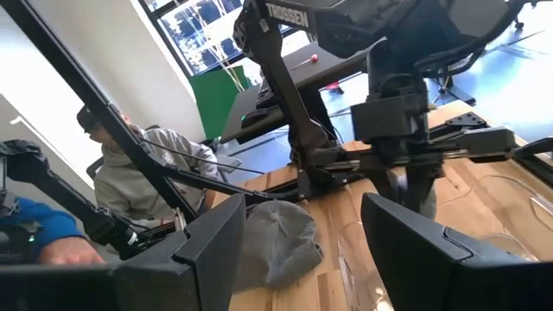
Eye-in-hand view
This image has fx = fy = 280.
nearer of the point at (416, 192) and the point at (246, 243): The point at (416, 192).
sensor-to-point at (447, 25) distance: 22.4 centimeters.
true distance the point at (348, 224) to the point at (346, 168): 30.1 centimeters.
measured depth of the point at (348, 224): 58.1 centimeters.
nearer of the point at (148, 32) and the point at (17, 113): The point at (17, 113).
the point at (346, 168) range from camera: 31.8 centimeters.
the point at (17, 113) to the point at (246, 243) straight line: 258.2 centimeters.
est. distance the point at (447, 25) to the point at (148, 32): 342.2 centimeters.
